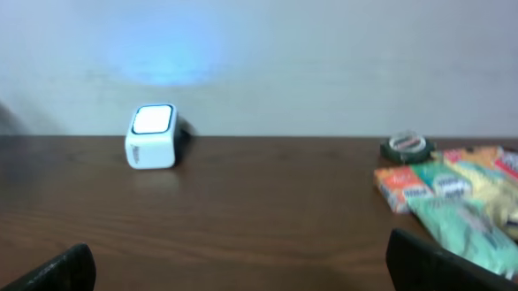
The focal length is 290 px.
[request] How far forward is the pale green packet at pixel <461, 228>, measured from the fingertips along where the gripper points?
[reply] 18.4 centimetres.
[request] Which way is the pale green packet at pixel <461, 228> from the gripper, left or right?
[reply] Right.
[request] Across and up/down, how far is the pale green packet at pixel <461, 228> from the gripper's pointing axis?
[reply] Right 25.3 centimetres and down 13.1 centimetres.
